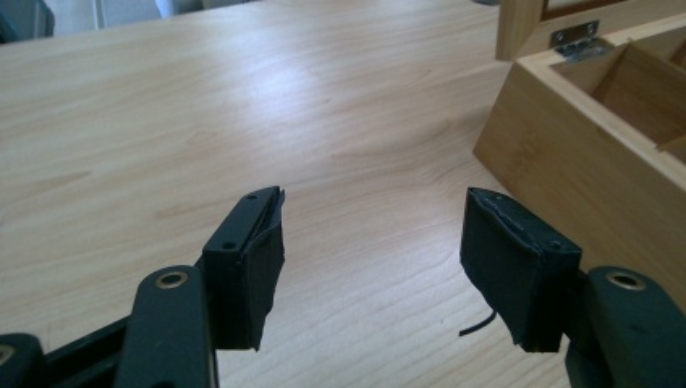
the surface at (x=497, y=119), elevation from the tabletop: 0.037 metres.
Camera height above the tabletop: 0.180 metres.
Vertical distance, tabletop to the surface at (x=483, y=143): 0.015 metres.
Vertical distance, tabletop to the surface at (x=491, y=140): 0.022 metres.
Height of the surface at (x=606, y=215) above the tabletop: 0.041 metres.
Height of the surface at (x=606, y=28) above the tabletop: 0.078 metres.
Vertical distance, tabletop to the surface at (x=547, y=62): 0.074 metres.
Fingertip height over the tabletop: 0.085 metres.
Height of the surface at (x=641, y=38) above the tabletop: 0.074 metres.
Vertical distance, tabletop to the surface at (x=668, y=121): 0.049 metres.
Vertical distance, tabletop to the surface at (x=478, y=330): 0.000 metres.
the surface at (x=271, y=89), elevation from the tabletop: 0.000 metres.
